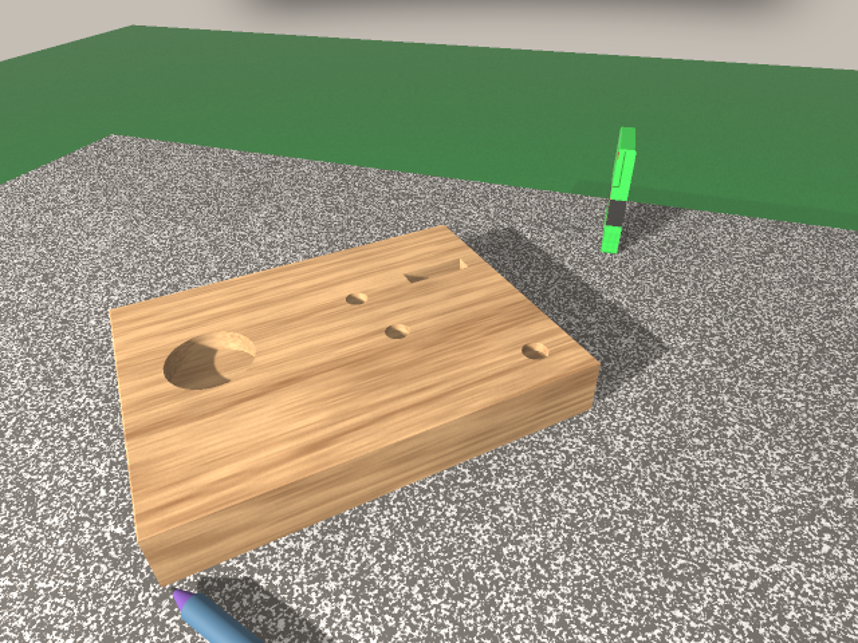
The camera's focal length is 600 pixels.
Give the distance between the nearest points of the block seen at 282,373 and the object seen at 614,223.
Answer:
84 millimeters
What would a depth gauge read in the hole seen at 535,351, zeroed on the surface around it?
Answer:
4 millimeters
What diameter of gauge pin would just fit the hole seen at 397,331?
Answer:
10 millimeters
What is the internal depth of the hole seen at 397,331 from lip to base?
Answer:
4 millimeters
